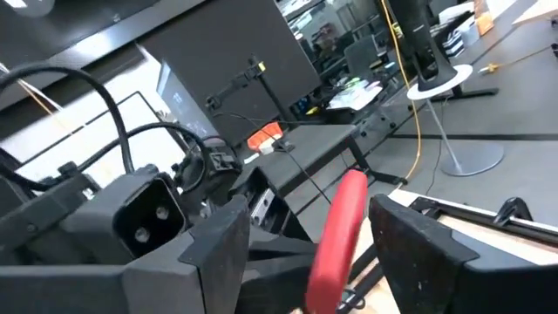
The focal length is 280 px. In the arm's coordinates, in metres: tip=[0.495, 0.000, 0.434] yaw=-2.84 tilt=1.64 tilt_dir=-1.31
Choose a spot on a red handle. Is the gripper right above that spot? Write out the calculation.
Red handle: pixel (343, 228)
Going straight down, the gripper lands at: (326, 227)
Offset right in the image ≈ 0.005 m
Offset up in the image ≈ -0.004 m
Image right, in the arm's axes = (cos(yaw), sin(yaw)) = (cos(-2.84), sin(-2.84)) = (-0.955, -0.297)
Image up, in the arm's axes = (-sin(yaw), cos(yaw)) = (0.297, -0.955)
Move = offset right · image right + offset up · image up = 0.005 · (-0.955, -0.297) + (-0.004) · (0.297, -0.955) = (-0.006, 0.002) m
Target = tip + move = (0.495, 0.000) + (-0.006, 0.002) = (0.489, 0.002) m
Distance to move = √((-0.006)² + 0.002²) = 0.006 m
Lined up (within 0.02 m)? 0.006 < 0.02, so yes
